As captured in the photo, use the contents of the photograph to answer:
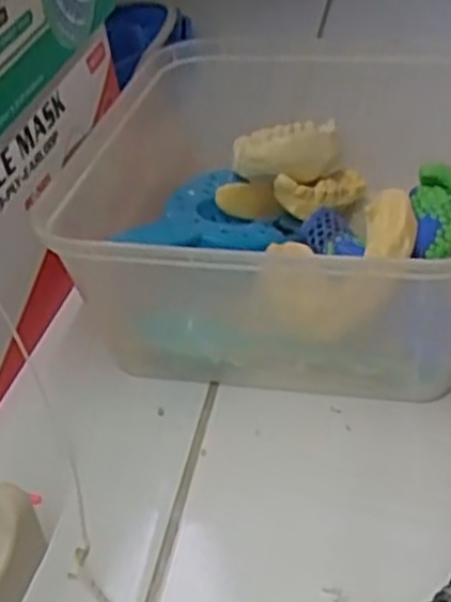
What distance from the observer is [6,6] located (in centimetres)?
30.1

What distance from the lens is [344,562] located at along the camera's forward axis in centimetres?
25.6

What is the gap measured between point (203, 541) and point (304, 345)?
0.075 metres

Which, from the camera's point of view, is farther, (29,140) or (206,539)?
(29,140)

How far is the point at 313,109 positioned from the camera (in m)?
0.387

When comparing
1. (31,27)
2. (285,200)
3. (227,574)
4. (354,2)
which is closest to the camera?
(227,574)

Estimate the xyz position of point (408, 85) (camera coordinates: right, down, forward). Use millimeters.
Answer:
(82, -96, 366)

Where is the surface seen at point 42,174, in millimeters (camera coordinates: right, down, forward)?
(-73, -50, 341)

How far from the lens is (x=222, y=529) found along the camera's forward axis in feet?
0.895

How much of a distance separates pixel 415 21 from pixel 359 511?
0.856m

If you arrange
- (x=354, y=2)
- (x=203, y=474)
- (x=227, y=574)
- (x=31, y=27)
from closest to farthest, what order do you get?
(x=227, y=574) → (x=203, y=474) → (x=31, y=27) → (x=354, y=2)

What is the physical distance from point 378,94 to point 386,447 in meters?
0.168

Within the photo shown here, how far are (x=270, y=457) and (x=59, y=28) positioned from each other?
191 millimetres

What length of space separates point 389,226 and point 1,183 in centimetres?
14.3

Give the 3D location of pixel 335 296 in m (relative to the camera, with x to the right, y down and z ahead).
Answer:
(0.035, -0.001, 0.267)

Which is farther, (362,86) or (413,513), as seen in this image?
(362,86)

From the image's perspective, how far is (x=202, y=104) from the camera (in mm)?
398

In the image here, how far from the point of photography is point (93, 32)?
0.373 m

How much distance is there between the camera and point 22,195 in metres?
0.327

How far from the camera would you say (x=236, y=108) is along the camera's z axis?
15.55 inches

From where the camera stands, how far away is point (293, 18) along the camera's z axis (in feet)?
3.467

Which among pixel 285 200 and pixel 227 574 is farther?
pixel 285 200

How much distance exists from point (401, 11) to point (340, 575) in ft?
2.820
